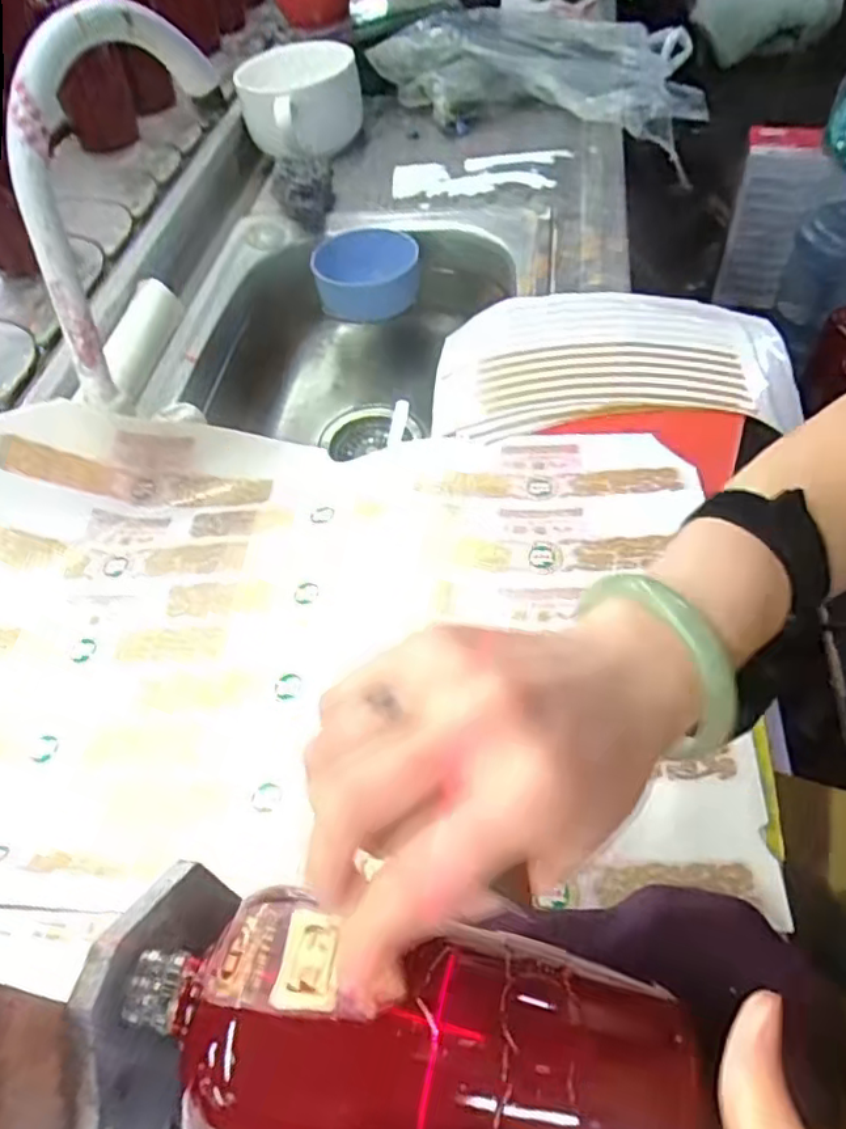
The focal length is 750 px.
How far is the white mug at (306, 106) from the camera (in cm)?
87.6
